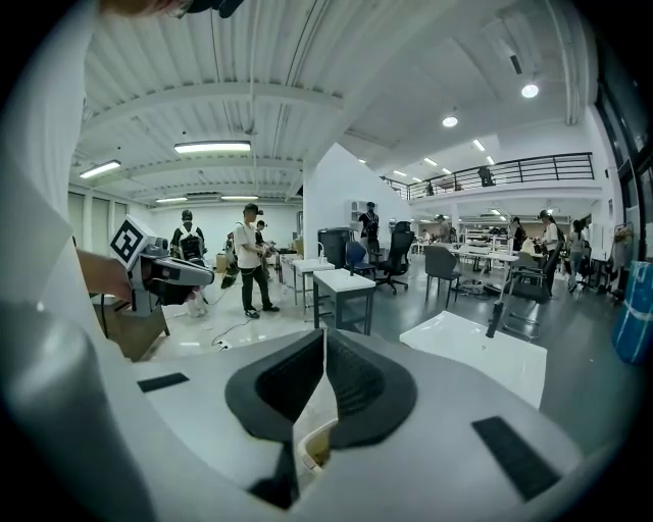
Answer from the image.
what depth is the point at (229, 176) at
A. 3.6 metres
B. 0.3 metres
C. 1.6 metres
D. 0.8 metres
A
distance from camera to the point at (400, 223)?
A. 3.5 metres
B. 5.7 metres
C. 1.3 metres
D. 2.1 metres
D
Say the depth of the point at (408, 195).
A. 2.6 metres
B. 1.3 metres
C. 5.1 metres
C
Check the photo: how much farther is the point at (320, 187) than the point at (281, 302)?
A. 0.8 metres
B. 1.4 metres
C. 0.4 metres
A
Give me the depth of the point at (399, 267).
A. 9.3 metres
B. 2.3 metres
C. 1.1 metres
D. 4.6 metres
B
Tell me how far into the scene the point at (233, 221) sits, measured from the camera.
A. 2.3 metres
B. 0.6 metres
C. 1.2 metres
D. 4.7 metres
D
Compute the norm of the vector from the point at (229, 176) to the point at (399, 267).
A. 4.7 metres
B. 9.9 metres
C. 2.3 metres
D. 20.6 metres
A
